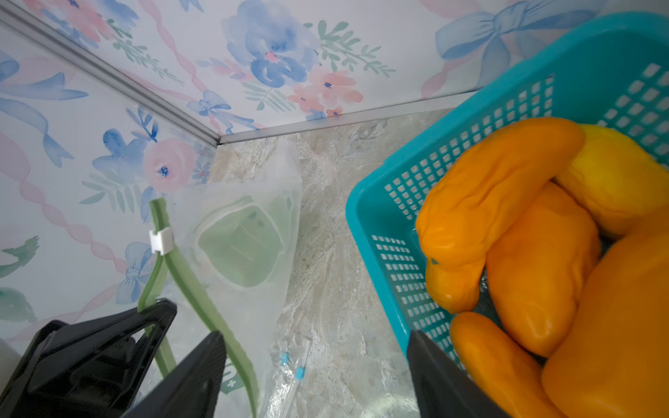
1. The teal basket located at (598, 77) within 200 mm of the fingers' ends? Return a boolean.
false
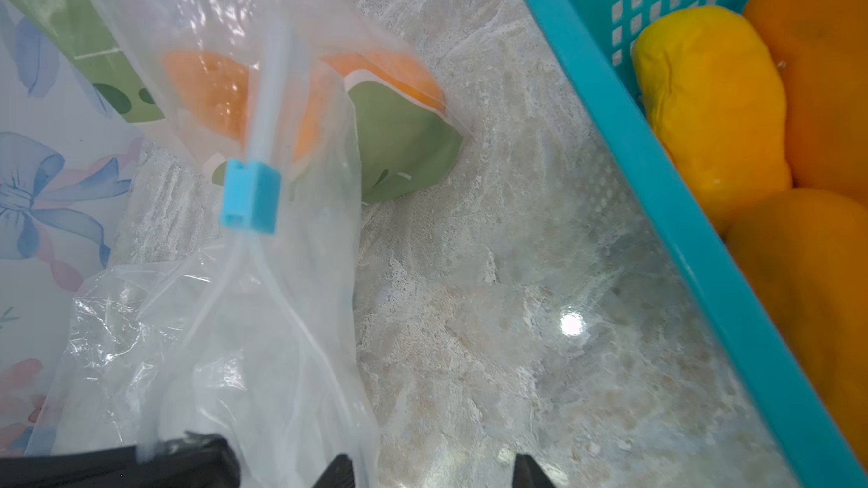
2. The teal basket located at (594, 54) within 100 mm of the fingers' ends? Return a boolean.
false
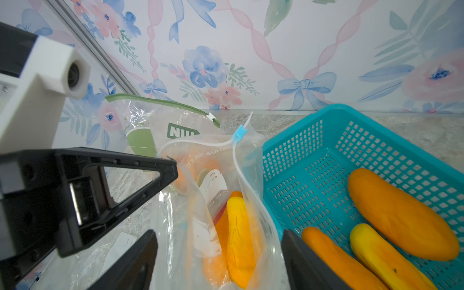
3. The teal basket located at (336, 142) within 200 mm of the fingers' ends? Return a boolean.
false
